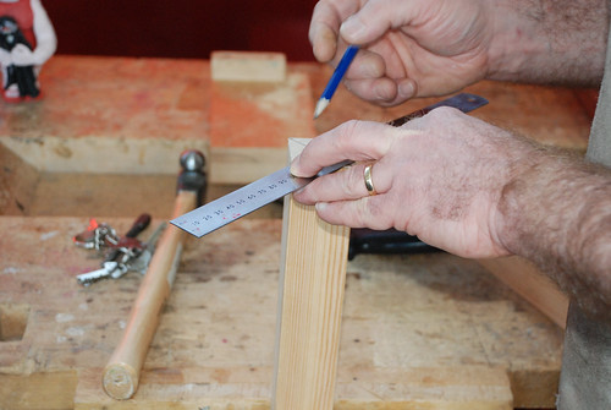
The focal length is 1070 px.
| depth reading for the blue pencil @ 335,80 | 893 mm |
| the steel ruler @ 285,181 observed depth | 730 mm |
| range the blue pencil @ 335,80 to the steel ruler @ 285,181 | 190 mm |
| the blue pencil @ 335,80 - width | 7 mm |
